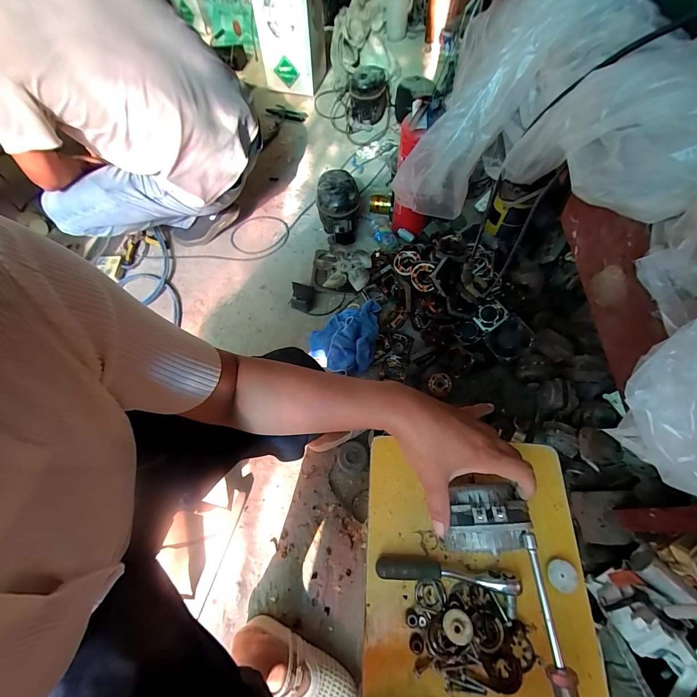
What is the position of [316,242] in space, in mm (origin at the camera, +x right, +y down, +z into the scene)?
(-118, -386, 1169)

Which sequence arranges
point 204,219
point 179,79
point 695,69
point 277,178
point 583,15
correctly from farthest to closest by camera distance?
point 277,178, point 204,219, point 179,79, point 583,15, point 695,69

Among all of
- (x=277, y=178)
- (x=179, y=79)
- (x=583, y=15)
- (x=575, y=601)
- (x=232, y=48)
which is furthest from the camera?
(x=232, y=48)

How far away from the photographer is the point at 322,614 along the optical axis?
2.269 feet

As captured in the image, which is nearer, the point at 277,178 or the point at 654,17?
the point at 654,17

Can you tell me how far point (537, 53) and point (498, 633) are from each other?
2.236 feet

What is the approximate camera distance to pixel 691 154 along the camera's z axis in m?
0.24

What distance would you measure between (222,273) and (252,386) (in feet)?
2.91

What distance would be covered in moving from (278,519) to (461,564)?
1.751 feet

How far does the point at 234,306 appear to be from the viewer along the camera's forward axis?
1.05 metres

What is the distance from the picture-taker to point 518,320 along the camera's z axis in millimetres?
882

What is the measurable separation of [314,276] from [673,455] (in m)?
0.94

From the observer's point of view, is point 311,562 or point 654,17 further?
point 311,562

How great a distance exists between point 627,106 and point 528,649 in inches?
20.93

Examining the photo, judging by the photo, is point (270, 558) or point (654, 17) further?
point (270, 558)

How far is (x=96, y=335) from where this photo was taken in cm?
20.6

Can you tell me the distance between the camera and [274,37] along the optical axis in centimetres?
130.5

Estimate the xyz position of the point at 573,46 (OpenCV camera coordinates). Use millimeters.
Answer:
(258, -347, 367)

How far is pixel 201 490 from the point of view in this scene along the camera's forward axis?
0.45 metres

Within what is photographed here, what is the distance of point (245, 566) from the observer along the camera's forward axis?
28.60 inches

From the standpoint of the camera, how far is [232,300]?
1.06 m

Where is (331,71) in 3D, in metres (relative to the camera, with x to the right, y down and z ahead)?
(-0.085, -1.362, 1.571)

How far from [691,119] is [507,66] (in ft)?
0.92
